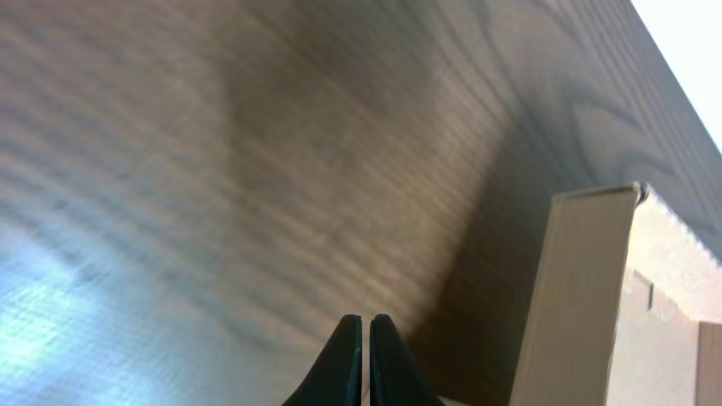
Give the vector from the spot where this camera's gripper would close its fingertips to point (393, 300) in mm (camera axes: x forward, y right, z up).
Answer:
(132, 19, -26)

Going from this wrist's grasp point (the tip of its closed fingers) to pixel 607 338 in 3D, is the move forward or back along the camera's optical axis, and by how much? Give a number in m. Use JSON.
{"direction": "forward", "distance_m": 0.037}

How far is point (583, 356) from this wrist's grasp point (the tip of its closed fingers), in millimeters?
95

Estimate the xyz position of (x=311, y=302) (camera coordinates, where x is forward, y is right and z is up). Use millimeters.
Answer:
(203, -29, -55)

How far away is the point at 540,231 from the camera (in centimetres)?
28.0

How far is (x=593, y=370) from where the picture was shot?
5.16 inches

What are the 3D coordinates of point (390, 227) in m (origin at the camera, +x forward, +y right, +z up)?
(0.220, 0.016, -0.014)

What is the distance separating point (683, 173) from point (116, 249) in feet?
1.549

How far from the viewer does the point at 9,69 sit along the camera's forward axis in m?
0.137

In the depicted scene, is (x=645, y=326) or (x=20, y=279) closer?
(x=20, y=279)

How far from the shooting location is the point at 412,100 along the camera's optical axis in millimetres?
215

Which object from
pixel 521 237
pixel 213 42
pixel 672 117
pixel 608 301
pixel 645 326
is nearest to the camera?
pixel 608 301

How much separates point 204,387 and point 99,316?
0.200ft

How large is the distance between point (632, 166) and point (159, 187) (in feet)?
1.199

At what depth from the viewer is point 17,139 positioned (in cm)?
14.0

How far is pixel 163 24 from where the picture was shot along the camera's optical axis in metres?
0.156

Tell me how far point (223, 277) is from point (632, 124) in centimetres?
34.4

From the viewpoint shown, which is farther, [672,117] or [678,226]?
[672,117]

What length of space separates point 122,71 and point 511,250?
10.06 inches

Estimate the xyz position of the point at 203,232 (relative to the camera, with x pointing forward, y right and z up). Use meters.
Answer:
(0.174, -0.077, -0.014)

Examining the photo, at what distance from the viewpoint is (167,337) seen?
0.173 m

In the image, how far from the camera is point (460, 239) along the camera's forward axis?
0.245 metres

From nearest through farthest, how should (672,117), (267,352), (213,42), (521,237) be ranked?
(213,42) → (267,352) → (521,237) → (672,117)

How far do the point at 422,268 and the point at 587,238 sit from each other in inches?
3.96

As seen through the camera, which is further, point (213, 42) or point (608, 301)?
point (213, 42)

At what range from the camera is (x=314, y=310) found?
8.05 inches

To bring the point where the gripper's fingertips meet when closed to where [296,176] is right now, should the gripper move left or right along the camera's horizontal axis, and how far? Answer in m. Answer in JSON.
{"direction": "left", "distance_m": 0.035}
